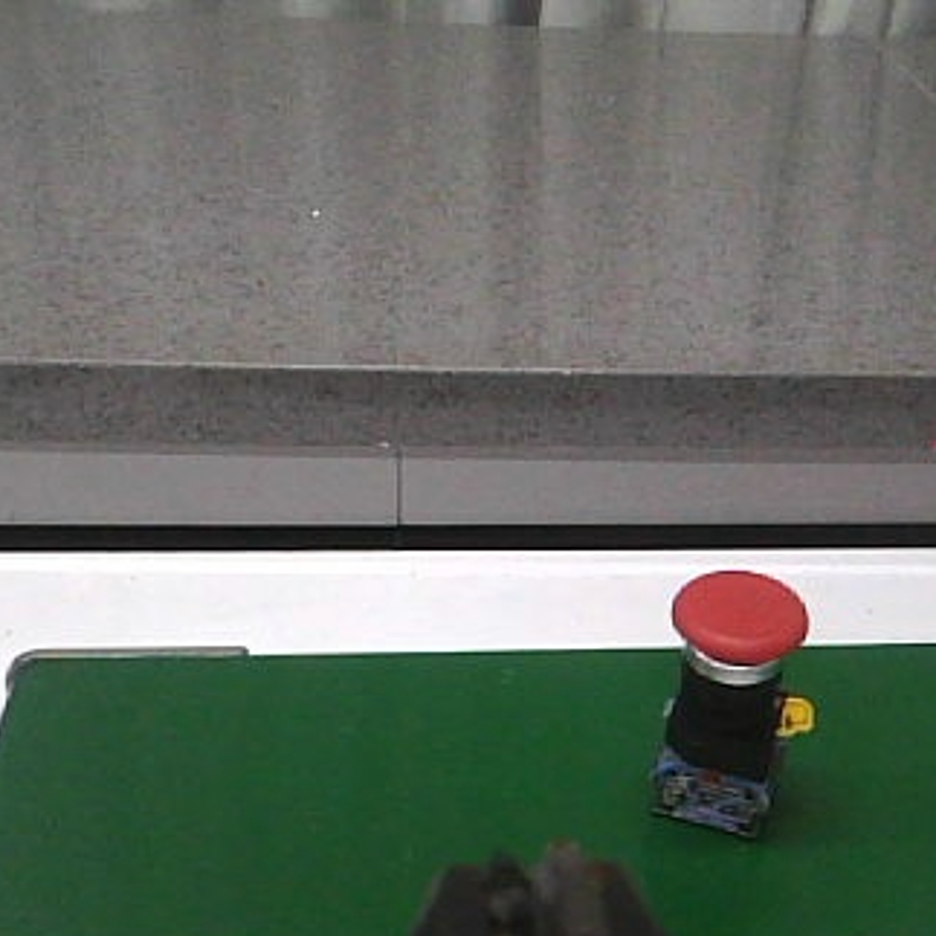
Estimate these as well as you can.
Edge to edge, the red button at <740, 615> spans 38 mm.
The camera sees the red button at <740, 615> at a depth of 404 mm.
